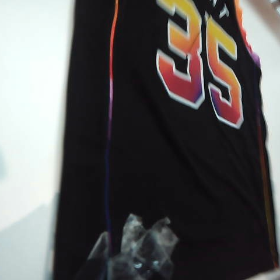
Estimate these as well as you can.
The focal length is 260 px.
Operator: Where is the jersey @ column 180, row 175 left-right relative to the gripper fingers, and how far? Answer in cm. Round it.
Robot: Right: 5 centimeters
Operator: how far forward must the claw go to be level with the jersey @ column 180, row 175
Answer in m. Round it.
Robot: 0.17 meters
